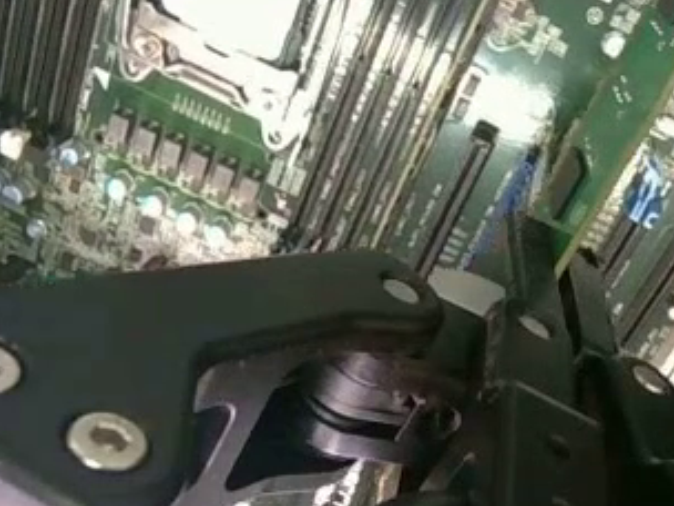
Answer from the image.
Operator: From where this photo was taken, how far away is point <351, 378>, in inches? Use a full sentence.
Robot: The camera is separated from point <351, 378> by 4.3 inches.
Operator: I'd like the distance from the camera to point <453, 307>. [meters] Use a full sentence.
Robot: Point <453, 307> has a depth from the camera of 0.128 meters.
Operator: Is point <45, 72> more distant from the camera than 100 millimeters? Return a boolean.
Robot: true
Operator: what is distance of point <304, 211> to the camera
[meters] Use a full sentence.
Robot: The distance between the lens and point <304, 211> is 0.336 meters.
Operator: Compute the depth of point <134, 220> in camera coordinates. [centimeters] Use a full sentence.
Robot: From the lens, point <134, 220> is about 36.2 centimeters away.
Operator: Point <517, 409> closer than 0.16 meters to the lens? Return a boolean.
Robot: true
